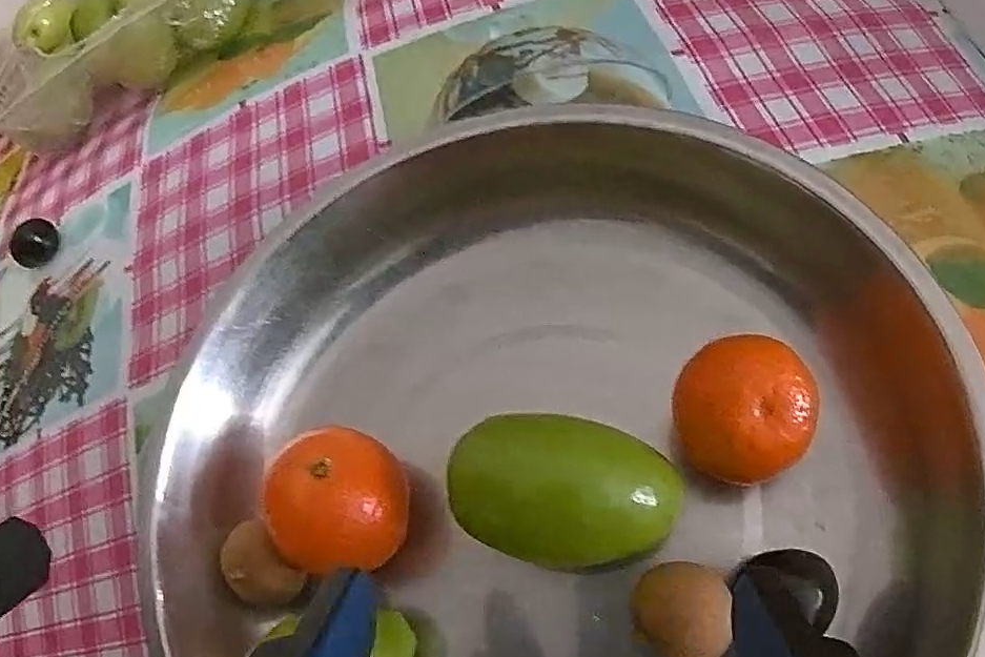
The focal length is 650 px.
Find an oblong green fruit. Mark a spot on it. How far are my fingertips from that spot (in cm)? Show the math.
Where the fingertips would meet: at (554, 587), depth: about 12.9 cm
Oblong green fruit: at (563, 491), depth: about 14.5 cm
Forward = object depth - fingertip depth = 14.5 - 12.9 = 1.6 cm
Right of the fingertips: about 0.2 cm
Down from the fingertips: about -1.8 cm
Straight-line distance = sqrt(forward^2 + right^2 + down^2) = sqrt(1.6^2 + 0.2^2 + (-1.8)^2) = 2.4 cm
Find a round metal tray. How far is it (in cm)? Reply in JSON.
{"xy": [921, 279], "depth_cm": 14.5}
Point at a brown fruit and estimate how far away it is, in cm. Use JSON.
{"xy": [679, 612], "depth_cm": 14.1}
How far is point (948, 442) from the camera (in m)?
0.14
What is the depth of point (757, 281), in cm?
18.0
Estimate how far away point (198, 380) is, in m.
0.17
